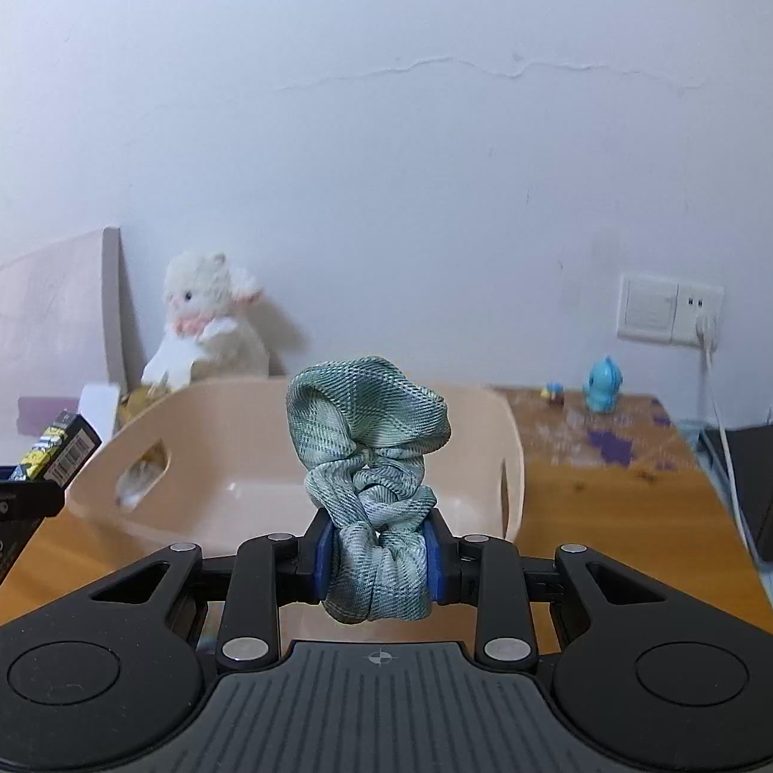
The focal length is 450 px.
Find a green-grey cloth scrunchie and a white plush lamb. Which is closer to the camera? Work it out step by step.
Green-grey cloth scrunchie: at (364, 425), depth: about 14.0 cm
White plush lamb: at (209, 333), depth: about 53.0 cm
Depths: 14.0 < 53.0
Closer to the camera: green-grey cloth scrunchie
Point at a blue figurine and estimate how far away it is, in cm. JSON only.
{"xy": [602, 387], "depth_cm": 52.5}
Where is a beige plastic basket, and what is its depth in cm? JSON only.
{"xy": [228, 484], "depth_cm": 43.2}
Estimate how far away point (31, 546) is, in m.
0.350
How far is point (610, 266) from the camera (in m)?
0.511
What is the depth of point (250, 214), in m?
0.577
